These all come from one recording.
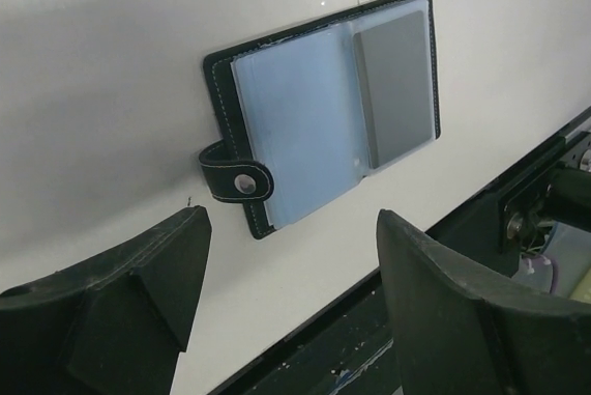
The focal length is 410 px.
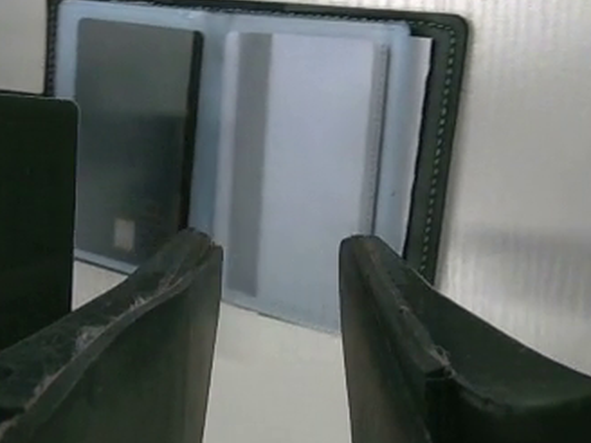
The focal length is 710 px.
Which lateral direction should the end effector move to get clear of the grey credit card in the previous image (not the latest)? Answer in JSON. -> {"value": "left"}
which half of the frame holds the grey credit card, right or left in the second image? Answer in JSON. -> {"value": "left"}
